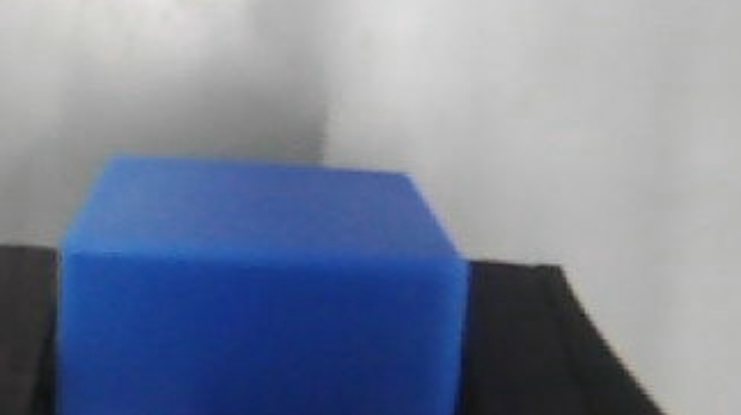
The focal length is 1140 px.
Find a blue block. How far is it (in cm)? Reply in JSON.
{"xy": [262, 315], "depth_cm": 10.0}
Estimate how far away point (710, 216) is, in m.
0.19
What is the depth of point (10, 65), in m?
0.18
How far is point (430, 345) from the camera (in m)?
0.10
